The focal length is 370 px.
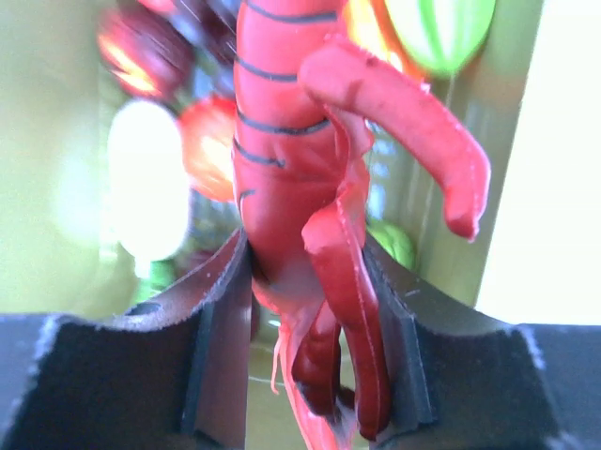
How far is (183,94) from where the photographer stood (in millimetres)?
302

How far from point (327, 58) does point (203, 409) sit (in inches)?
3.38

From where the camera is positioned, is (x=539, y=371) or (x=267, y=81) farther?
(x=267, y=81)

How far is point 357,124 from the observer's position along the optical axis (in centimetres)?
10.3

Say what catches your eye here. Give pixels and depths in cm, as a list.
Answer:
- green toy (441, 28): 20.6 cm
- red lobster (291, 141): 10.5 cm

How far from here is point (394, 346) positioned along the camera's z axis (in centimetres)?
8.3

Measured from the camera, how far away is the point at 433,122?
0.088m

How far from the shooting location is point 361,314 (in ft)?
0.328

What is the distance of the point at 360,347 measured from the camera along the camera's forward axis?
99 mm

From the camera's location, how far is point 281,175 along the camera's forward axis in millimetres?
111

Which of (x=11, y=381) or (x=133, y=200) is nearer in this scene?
(x=11, y=381)

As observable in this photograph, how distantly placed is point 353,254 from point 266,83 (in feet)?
0.172

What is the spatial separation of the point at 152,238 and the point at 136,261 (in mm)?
48

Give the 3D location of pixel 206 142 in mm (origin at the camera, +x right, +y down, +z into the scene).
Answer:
(-80, -63, 286)

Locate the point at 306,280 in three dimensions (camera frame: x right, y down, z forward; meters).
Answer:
(-0.001, 0.020, 0.129)

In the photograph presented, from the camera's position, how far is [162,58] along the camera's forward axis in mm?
279

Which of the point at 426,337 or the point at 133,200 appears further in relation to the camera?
the point at 133,200

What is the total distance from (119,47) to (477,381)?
0.318 metres
